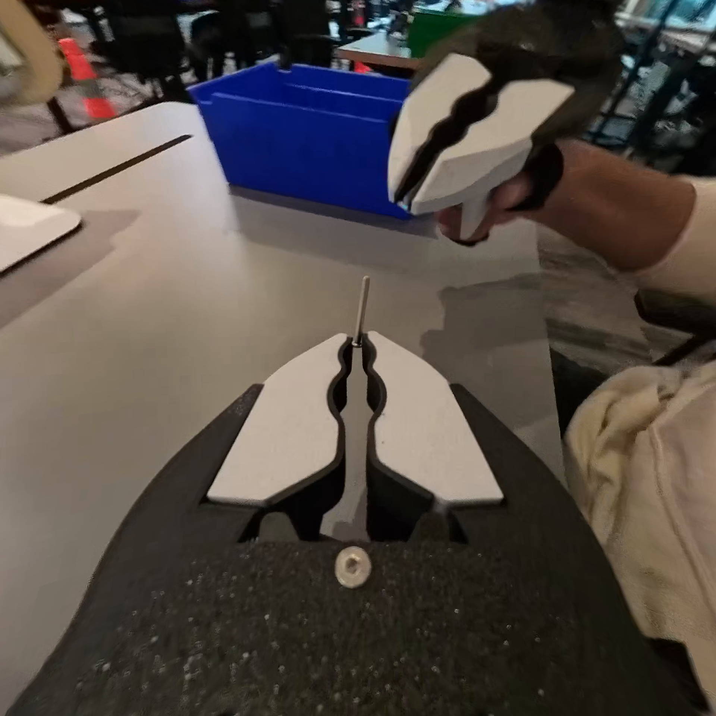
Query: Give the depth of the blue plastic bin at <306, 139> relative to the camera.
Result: 13.5 in
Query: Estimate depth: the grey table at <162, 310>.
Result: 10.6 in
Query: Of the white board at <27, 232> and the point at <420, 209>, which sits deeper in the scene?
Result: the white board at <27, 232>
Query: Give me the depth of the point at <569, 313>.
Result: 54.9 in
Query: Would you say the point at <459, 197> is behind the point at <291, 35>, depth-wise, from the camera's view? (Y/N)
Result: N
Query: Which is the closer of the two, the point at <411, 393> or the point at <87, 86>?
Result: the point at <411, 393>
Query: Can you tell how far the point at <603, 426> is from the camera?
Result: 13.9 in
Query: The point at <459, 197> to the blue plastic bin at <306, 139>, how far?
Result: 11.6 in
